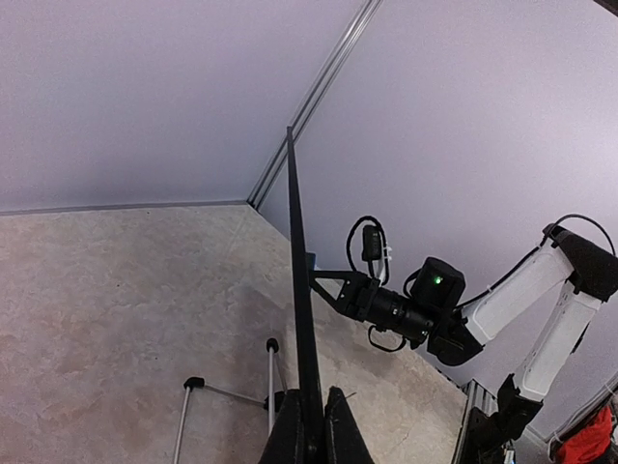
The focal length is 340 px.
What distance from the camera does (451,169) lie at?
690mm

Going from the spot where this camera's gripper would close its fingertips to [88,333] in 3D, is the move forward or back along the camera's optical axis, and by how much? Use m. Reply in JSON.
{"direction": "forward", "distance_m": 0.230}

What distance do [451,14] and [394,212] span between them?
497 millimetres

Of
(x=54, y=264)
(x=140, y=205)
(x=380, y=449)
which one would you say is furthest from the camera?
(x=140, y=205)

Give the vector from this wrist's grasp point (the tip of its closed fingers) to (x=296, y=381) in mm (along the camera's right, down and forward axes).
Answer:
(-19, 158, 355)

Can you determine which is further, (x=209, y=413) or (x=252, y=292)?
(x=252, y=292)

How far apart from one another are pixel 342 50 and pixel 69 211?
70.9 cm

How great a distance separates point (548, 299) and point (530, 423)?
0.324 m

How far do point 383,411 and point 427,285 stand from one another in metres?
0.214

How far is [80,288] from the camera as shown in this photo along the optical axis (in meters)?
0.367

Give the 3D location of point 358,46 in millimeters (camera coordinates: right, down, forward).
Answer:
(123, -466, 766)

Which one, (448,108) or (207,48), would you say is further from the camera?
(448,108)

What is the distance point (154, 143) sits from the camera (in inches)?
22.54

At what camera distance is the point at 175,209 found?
654 mm

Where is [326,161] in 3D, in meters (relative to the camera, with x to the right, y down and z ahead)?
(0.043, -0.177, 0.845)

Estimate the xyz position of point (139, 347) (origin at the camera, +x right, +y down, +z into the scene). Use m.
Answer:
(-0.202, 0.136, 0.355)

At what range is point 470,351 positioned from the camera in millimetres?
444

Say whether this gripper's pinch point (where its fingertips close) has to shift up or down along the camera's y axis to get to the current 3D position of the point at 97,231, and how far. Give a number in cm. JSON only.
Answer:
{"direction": "up", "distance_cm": 5.3}

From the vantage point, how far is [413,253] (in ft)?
2.471

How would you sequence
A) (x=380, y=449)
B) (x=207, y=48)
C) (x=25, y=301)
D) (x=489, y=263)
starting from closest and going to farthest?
1. (x=25, y=301)
2. (x=380, y=449)
3. (x=207, y=48)
4. (x=489, y=263)

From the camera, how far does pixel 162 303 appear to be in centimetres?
43.6

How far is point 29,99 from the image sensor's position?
1.096ft

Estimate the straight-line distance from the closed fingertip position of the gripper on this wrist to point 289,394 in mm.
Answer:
11

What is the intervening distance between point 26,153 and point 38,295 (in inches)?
8.86

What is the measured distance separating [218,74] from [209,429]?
58.1cm

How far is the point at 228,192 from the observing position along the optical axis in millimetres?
850

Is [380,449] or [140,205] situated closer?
[380,449]
